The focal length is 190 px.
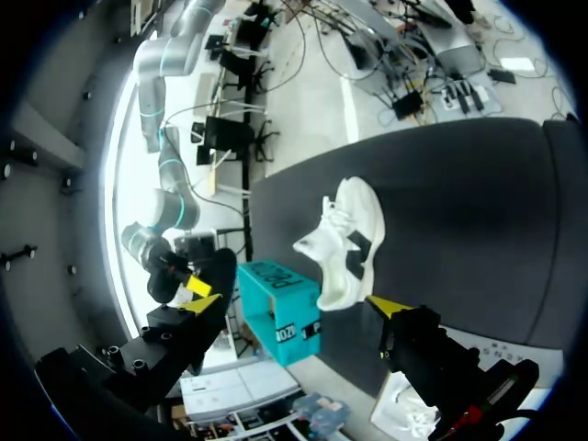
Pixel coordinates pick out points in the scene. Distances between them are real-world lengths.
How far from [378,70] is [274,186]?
838 millimetres

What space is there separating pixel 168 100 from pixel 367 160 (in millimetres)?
3735

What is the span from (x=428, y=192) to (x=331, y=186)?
26.9cm

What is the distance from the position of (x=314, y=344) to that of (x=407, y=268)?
440mm

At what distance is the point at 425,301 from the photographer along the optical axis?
291 mm

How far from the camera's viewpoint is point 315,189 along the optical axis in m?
0.56

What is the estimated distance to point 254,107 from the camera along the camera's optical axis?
2725 mm

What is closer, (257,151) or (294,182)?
(294,182)

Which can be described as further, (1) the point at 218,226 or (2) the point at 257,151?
(1) the point at 218,226

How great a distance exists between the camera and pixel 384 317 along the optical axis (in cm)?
7.9

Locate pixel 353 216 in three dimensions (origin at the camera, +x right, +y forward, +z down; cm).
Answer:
(11.4, 37.4, -1.9)

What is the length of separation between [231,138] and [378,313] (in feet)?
8.08

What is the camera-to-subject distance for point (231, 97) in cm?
299.4

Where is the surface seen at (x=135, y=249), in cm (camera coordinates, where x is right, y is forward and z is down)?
(-37.6, 33.9, 5.5)

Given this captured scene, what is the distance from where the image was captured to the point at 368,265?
1.289 feet

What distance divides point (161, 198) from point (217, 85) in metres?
3.43

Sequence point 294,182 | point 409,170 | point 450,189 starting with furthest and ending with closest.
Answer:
point 294,182 > point 409,170 > point 450,189

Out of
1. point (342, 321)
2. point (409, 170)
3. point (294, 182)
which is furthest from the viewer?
point (294, 182)

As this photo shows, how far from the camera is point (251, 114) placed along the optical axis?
3.19 metres

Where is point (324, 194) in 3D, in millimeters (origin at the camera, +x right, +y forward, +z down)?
(81, 531, -89)

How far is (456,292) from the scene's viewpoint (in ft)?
0.78

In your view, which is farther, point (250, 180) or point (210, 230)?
point (250, 180)

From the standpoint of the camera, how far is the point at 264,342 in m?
0.67
